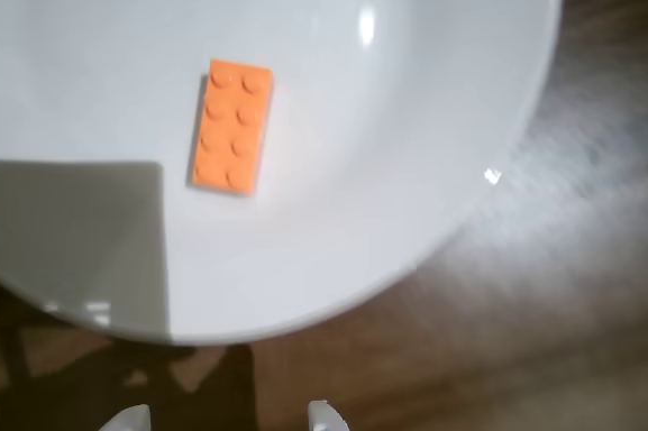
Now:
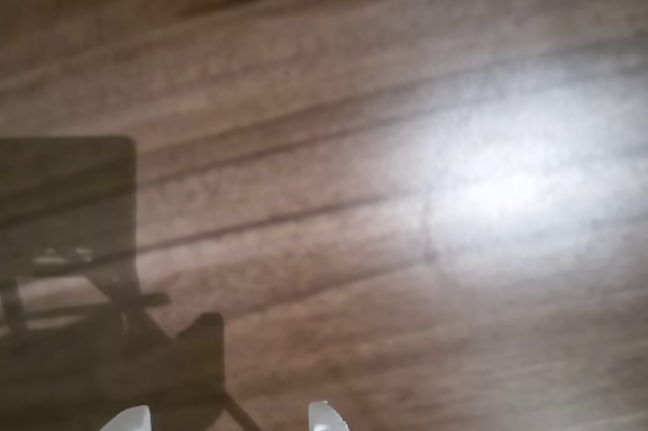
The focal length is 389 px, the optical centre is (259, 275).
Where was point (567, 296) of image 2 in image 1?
out of view
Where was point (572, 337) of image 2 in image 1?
out of view
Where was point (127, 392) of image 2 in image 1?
out of view
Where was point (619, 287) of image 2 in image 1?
out of view
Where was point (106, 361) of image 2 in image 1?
out of view
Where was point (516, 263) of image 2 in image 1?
out of view
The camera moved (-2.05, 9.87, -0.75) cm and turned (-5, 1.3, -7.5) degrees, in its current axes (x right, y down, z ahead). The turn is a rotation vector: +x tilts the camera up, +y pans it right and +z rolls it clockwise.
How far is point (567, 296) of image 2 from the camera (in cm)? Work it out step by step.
Match in image 1: out of view, so can't triangulate
Depth by eye ≈ 14.2 cm
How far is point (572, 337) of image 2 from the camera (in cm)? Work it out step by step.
Match in image 1: out of view, so can't triangulate
Depth by eye ≈ 14.6 cm
